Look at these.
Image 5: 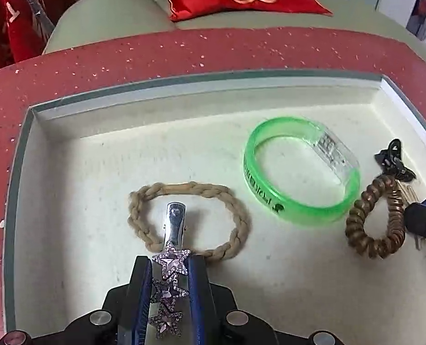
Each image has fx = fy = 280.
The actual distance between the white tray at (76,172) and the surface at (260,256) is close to 0.12 m.
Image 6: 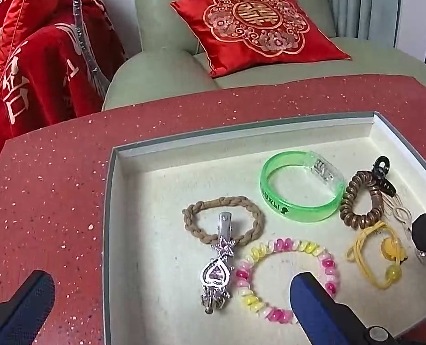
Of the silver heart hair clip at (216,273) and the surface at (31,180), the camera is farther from the surface at (31,180).
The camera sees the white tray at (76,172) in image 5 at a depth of 0.16 m.
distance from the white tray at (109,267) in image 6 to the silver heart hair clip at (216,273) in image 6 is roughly 0.07 m
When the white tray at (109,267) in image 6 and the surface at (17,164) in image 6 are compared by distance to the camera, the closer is the white tray at (109,267) in image 6.
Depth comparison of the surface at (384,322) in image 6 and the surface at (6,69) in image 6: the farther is the surface at (6,69) in image 6.
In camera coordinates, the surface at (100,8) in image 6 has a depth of 1.02 m.
